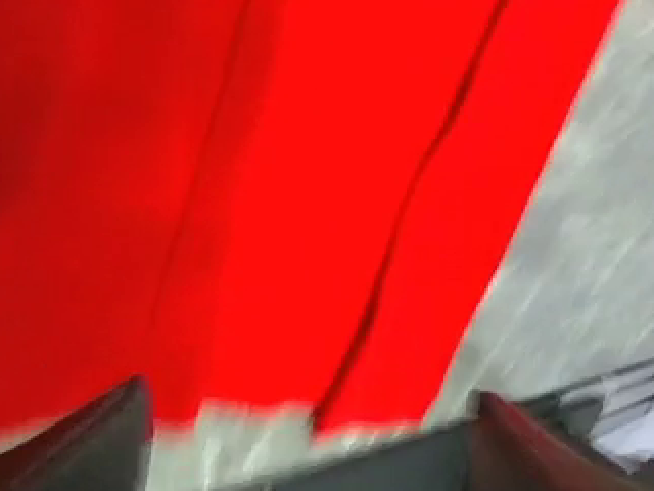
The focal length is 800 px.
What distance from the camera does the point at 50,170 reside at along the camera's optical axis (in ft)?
0.673

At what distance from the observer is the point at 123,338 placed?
9.70 inches

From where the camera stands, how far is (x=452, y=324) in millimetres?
399

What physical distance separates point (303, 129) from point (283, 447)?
0.491 feet

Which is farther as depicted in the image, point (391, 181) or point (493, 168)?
point (493, 168)

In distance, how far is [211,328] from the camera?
0.274m

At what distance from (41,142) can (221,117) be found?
0.181 feet

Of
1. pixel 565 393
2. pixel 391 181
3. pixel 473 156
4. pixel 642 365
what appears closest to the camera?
pixel 391 181

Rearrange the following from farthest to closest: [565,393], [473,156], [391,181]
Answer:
[565,393], [473,156], [391,181]

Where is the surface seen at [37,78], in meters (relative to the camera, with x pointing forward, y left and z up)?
(0.192, 0.068, 0.039)

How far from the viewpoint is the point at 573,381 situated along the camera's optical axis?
23.50 inches

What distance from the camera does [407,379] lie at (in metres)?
0.394

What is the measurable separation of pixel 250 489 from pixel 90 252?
160 mm

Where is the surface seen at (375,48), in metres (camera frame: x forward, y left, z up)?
(0.273, -0.016, 0.065)

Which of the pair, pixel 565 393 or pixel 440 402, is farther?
pixel 565 393

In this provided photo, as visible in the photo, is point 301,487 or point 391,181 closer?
point 391,181

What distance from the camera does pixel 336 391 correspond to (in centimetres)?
35.0

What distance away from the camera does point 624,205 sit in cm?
50.6

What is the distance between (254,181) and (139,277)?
48 mm

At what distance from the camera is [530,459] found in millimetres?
104

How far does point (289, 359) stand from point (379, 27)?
131mm

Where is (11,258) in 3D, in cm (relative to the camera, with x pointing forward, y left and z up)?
(20.7, 8.1, -0.4)

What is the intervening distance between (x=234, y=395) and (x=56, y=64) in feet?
0.495
